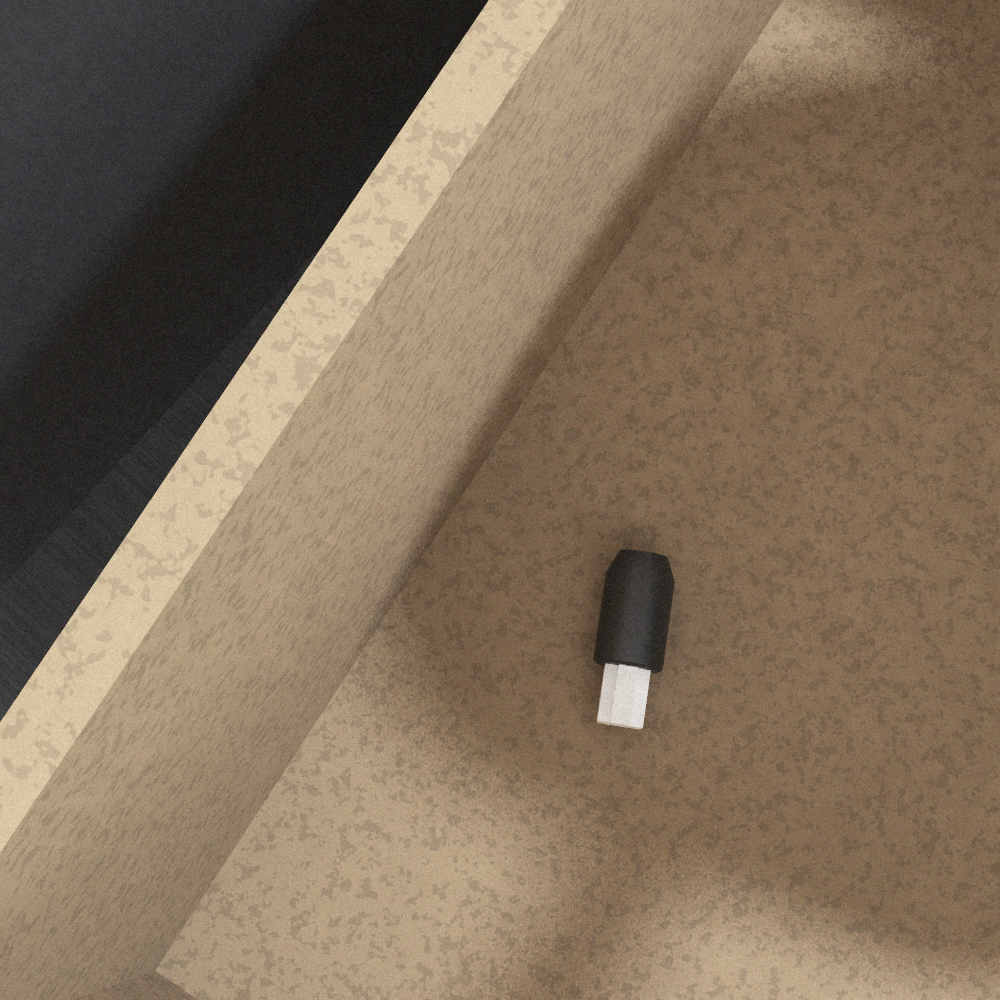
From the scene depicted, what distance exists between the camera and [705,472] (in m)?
0.49

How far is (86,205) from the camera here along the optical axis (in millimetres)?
366

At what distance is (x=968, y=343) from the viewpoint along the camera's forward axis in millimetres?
494

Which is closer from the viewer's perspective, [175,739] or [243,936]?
[175,739]

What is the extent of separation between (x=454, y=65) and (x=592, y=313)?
220mm

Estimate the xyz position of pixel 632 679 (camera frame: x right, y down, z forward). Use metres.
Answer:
(0.033, 0.045, 0.466)

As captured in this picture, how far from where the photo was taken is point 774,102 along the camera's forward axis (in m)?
0.51

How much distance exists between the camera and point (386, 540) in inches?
16.32

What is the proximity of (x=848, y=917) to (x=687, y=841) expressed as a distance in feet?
0.15

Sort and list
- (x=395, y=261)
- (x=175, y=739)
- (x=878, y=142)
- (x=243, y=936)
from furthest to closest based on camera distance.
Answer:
(x=878, y=142) > (x=243, y=936) > (x=175, y=739) > (x=395, y=261)

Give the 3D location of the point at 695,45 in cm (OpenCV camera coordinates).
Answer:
(4.4, -10.2, 41.7)

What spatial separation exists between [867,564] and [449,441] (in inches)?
5.13

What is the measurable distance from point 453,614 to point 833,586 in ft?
0.33

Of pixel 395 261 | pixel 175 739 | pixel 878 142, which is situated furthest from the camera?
pixel 878 142

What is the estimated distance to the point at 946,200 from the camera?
502 mm

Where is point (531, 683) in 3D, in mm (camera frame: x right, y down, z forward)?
(8, 47, 479)

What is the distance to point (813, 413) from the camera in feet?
1.61

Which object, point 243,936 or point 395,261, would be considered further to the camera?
point 243,936

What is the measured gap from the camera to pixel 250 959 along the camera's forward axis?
1.531 feet

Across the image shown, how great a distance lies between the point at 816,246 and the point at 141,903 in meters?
0.25

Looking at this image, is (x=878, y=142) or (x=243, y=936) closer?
(x=243, y=936)

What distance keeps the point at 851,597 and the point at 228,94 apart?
8.21 inches

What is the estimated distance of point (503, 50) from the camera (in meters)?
0.28
